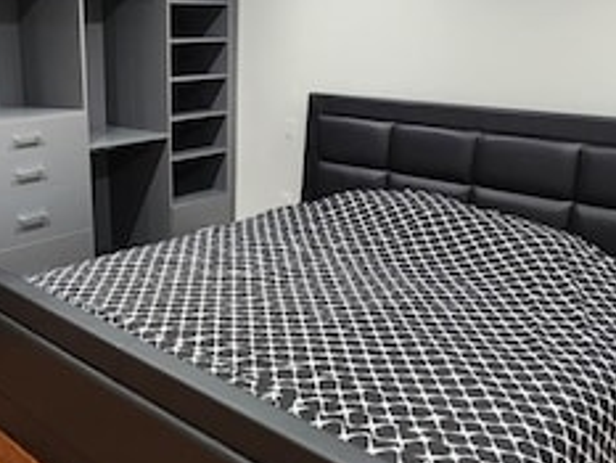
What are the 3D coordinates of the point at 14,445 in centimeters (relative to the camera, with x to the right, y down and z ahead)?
(-109, 80, 239)

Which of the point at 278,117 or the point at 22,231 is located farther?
the point at 278,117

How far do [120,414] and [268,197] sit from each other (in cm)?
261

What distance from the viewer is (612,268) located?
2.86m

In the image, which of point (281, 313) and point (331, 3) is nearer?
point (281, 313)

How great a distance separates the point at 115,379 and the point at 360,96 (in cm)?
232

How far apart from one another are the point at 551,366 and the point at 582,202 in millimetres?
1200

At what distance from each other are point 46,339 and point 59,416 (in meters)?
0.25

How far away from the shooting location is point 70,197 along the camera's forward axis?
337 centimetres

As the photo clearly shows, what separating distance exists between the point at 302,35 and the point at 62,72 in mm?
1384

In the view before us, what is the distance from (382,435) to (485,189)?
6.19ft

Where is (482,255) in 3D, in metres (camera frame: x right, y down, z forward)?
(0.63, 0.09, 2.88)

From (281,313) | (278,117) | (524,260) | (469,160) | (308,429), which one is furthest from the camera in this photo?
(278,117)

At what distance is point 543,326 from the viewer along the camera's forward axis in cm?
236

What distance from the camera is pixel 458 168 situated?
3.35 metres

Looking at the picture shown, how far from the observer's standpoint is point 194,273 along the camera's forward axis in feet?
8.46

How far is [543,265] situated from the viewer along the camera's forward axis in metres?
2.79

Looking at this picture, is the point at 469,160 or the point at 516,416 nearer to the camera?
the point at 516,416

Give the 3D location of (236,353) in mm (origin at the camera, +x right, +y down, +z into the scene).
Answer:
(-219, 346, 1973)

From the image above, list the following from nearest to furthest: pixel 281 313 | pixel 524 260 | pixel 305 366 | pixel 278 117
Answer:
1. pixel 305 366
2. pixel 281 313
3. pixel 524 260
4. pixel 278 117

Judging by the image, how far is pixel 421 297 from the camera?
2.54 metres

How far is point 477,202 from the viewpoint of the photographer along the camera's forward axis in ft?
10.8

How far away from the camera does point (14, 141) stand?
3050 mm
